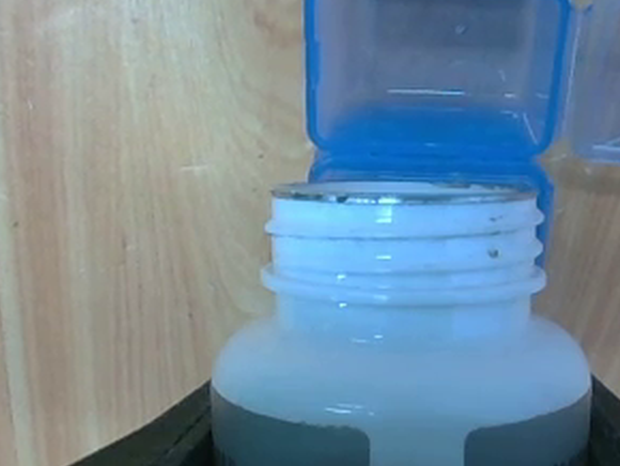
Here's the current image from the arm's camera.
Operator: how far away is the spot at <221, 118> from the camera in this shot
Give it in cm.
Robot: About 15.3 centimeters
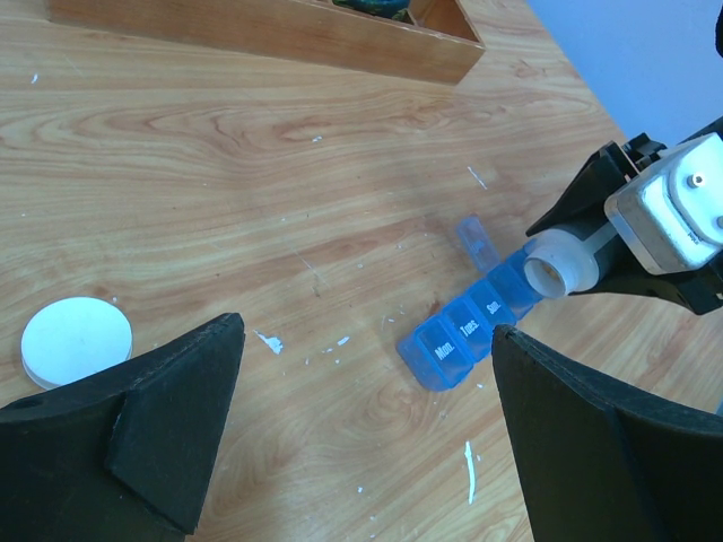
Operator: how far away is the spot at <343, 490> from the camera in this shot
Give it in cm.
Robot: About 21.7 centimeters
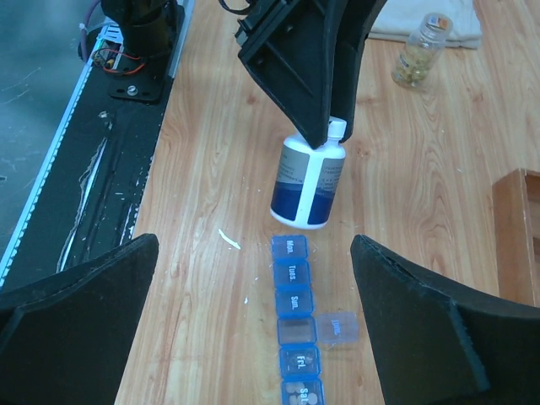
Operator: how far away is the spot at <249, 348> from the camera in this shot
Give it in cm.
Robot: About 33.4 centimeters
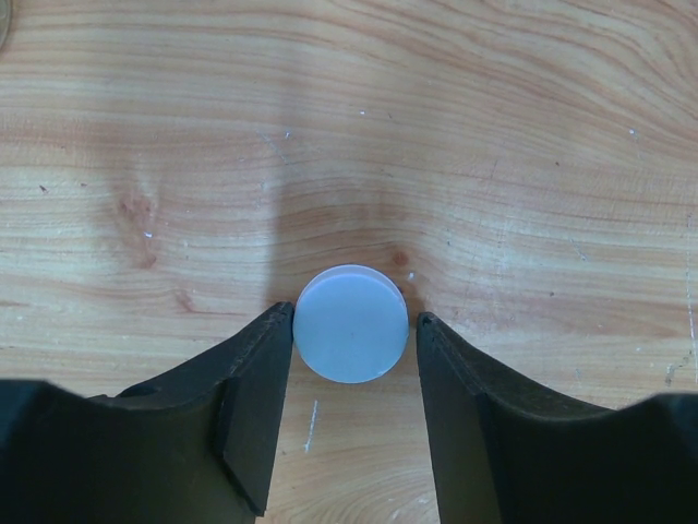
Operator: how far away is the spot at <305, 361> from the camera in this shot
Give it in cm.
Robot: About 14.4 centimeters
